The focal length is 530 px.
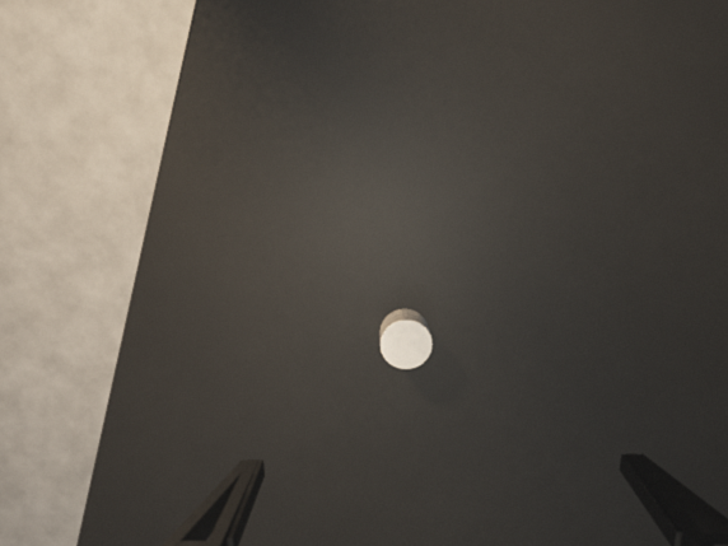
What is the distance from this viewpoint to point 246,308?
12.31 inches

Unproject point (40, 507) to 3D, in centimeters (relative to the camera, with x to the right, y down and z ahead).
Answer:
(-74.6, 54.1, 123.2)

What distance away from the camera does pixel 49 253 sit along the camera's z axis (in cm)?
110.6

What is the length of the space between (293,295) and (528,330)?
0.465 ft

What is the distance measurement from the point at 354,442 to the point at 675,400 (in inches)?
8.00

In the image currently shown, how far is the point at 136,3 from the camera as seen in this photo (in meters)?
1.005

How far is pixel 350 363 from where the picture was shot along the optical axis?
318mm

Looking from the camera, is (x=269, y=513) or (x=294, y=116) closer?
(x=294, y=116)

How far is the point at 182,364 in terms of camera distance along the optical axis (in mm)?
321

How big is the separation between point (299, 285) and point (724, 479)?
0.993 ft

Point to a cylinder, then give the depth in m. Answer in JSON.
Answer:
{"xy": [405, 339], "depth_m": 0.290}

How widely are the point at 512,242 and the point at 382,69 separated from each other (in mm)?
118

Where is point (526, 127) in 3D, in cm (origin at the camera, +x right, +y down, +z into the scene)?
(8.8, -7.9, 28.7)

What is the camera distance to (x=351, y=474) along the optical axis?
1.096 ft

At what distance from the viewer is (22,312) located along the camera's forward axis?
3.720 ft

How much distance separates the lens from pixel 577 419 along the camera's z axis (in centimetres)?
32.3
